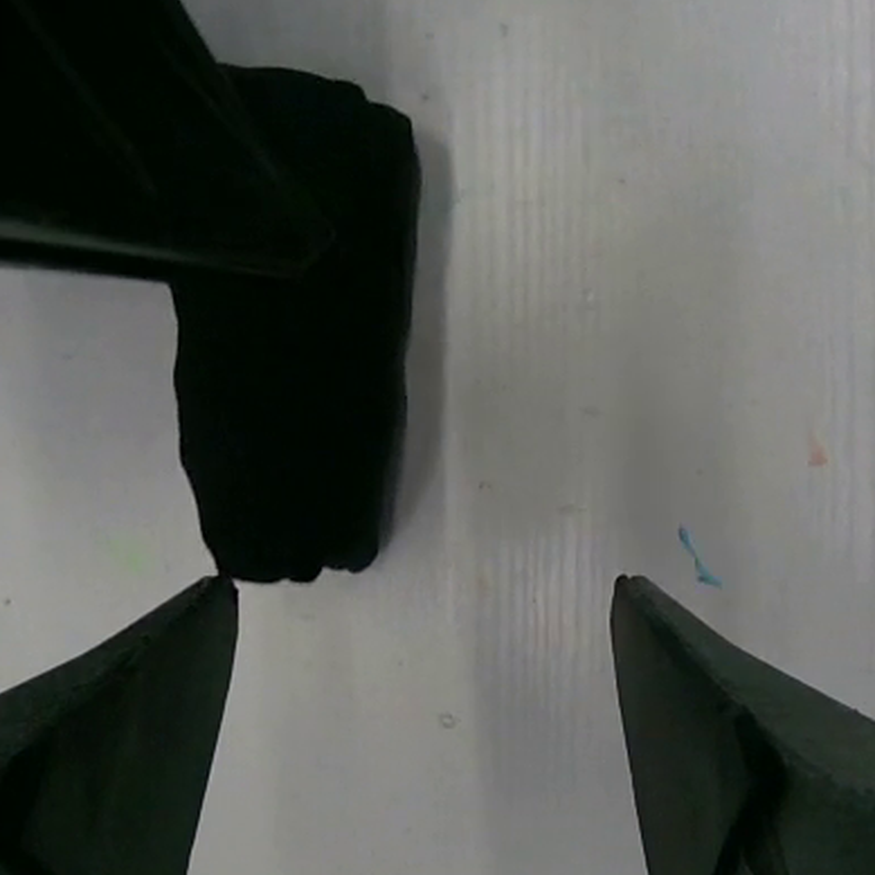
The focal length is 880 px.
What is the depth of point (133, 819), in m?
0.10
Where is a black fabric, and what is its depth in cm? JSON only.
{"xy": [289, 365], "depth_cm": 19.2}
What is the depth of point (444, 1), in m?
0.20
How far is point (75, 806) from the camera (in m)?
0.08
